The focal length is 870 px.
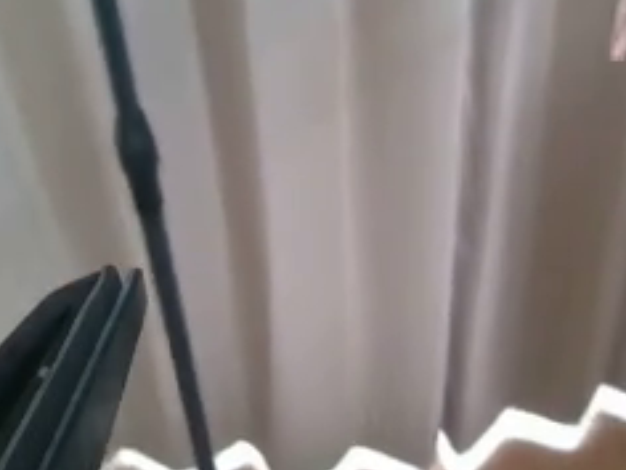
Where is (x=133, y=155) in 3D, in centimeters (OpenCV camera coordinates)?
(-14.3, -6.3, 73.1)

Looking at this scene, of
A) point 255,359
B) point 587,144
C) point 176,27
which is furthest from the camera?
point 255,359

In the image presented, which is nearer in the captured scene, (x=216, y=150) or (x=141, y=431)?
(x=216, y=150)

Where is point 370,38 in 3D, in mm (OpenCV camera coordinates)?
(64, -211, 968)

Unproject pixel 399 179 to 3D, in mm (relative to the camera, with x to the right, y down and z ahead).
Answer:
(107, -68, 1078)

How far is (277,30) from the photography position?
3.064ft

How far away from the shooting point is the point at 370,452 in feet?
4.748

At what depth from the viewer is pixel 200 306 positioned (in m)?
1.199

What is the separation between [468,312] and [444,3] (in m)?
0.451

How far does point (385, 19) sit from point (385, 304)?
1.376 ft

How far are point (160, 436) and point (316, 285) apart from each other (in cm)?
41.2

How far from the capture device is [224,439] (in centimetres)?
140.5

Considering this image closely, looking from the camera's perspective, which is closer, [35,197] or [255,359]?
[35,197]

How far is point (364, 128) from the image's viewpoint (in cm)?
104.2

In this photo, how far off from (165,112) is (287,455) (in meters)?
0.613

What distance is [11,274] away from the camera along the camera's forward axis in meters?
1.161

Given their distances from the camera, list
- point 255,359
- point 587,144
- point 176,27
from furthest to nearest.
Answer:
point 255,359
point 587,144
point 176,27

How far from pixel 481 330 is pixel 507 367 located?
0.151 m

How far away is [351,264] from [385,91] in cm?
26.9

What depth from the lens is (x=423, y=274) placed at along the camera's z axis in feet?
3.802

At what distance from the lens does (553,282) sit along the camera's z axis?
1.244 metres

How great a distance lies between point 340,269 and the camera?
1.179 m

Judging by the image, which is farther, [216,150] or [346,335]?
[346,335]
